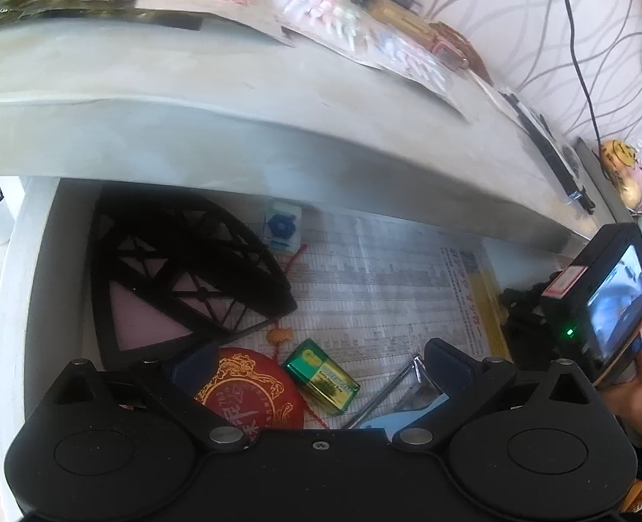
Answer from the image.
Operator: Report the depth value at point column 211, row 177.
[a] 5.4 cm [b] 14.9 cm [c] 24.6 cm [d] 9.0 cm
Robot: d
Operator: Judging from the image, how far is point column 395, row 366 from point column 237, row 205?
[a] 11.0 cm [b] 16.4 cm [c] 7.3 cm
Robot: b
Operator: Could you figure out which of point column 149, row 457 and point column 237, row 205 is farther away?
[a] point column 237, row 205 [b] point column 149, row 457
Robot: a
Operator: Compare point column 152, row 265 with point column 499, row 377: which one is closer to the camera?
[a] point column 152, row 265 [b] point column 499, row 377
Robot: b
